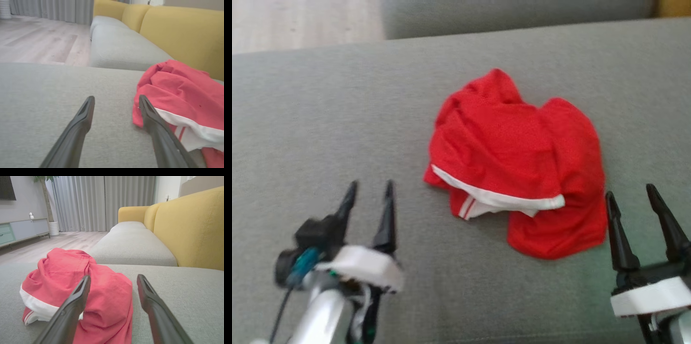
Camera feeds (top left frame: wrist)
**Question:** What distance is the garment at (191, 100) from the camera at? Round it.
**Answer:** 0.2 metres.

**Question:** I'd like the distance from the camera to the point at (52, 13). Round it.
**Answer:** 3.2 metres.

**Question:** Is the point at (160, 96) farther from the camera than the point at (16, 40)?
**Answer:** No.

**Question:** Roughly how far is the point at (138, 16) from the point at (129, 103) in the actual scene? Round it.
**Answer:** 1.7 metres.

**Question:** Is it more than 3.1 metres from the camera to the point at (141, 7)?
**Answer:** No.

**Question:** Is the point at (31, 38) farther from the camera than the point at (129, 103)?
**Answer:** Yes.

